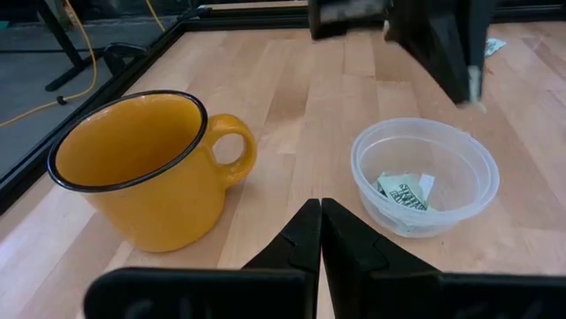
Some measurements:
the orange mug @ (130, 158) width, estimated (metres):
0.13
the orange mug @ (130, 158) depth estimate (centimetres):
26
